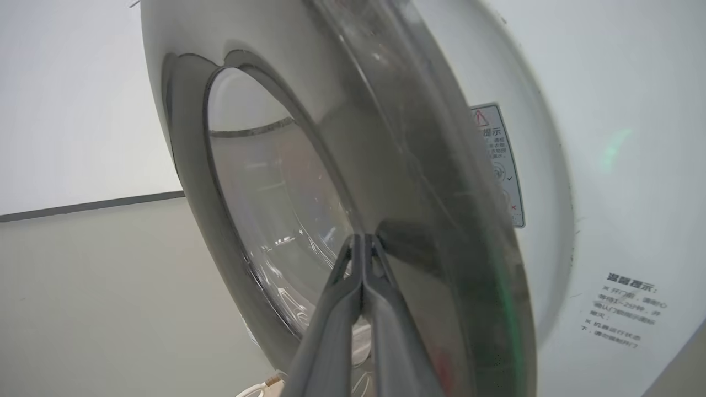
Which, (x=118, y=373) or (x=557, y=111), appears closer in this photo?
(x=557, y=111)

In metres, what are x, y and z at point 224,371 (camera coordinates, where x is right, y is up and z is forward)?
(-0.320, -0.378, 0.674)

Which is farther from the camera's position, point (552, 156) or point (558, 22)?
point (552, 156)

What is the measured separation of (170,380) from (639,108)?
924mm

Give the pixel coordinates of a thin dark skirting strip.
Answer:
(89, 205)

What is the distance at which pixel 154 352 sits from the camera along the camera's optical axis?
74.0 centimetres

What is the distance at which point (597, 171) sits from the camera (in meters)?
0.16

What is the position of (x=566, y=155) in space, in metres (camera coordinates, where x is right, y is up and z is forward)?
(0.133, 0.041, 0.164)

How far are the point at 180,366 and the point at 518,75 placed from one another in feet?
2.96

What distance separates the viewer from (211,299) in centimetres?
86.0

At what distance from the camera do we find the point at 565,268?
0.19 metres

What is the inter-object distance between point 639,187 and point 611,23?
0.09 meters

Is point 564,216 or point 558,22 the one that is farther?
point 564,216

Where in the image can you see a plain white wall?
(72, 111)

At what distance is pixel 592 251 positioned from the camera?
0.17 m

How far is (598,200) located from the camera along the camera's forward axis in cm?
16.2

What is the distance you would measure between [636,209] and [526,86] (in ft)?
0.32

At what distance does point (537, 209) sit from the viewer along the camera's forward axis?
0.19 meters

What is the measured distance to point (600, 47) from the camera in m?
0.13
